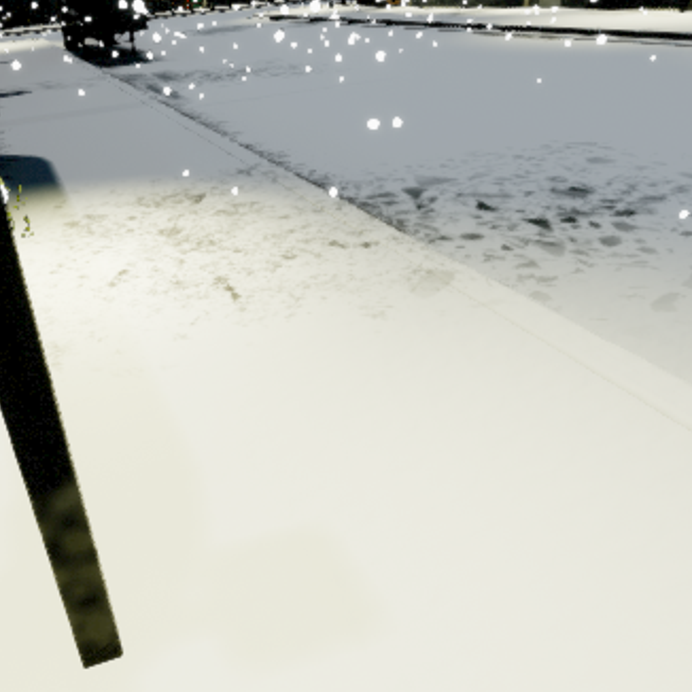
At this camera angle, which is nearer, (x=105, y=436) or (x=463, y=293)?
(x=105, y=436)

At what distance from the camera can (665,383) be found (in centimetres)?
481

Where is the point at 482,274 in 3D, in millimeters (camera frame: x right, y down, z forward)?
(1274, -655, 7199)

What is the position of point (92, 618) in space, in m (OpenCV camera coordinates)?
(-1.06, 1.13, 2.58)

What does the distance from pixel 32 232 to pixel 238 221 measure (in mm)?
2550

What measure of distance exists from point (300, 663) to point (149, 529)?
3.89 feet

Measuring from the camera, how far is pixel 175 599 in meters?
3.05

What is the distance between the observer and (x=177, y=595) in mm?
3074

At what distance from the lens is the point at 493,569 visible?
3.31 meters

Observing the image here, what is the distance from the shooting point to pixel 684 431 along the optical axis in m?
4.40

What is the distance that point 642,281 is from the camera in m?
7.18

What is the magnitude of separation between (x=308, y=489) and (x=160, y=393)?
1542 mm

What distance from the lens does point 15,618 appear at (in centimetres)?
289

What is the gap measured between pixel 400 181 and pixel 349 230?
3087 millimetres

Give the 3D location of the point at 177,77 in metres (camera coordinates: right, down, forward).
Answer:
(-6.01, -9.15, 24.08)

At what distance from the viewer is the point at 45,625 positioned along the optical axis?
2.88 metres

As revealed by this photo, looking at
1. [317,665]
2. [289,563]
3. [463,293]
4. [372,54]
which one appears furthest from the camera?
[372,54]

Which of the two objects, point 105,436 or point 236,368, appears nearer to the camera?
point 105,436

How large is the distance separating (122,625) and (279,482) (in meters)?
1.27

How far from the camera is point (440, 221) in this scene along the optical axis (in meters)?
8.98

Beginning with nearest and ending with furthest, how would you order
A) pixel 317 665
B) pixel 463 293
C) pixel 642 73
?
pixel 317 665 → pixel 463 293 → pixel 642 73

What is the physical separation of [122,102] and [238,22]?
36.0m

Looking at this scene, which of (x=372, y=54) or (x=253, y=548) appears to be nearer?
(x=253, y=548)
